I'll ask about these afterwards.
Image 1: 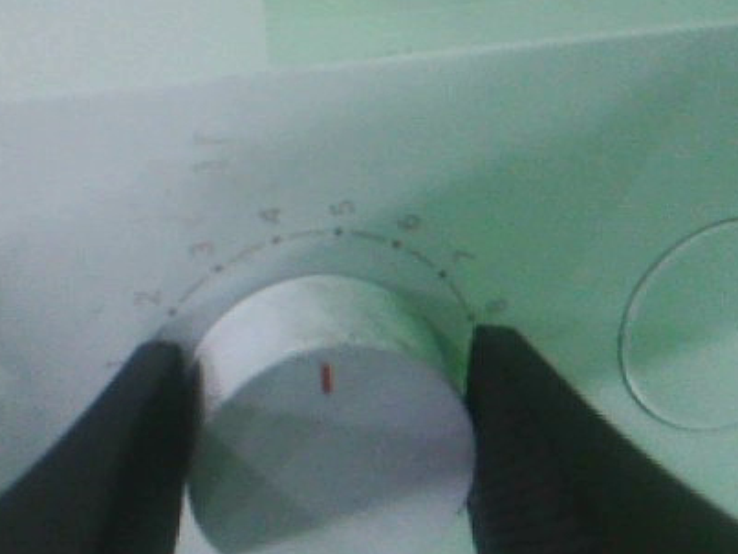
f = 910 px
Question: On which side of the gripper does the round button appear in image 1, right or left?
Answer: right

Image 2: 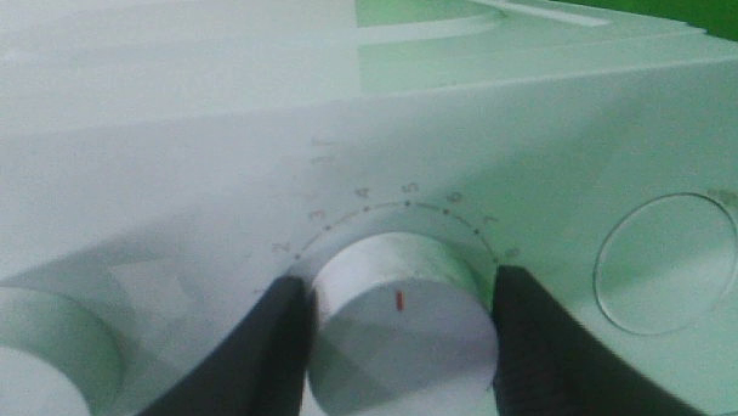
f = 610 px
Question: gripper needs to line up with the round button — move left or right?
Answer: right

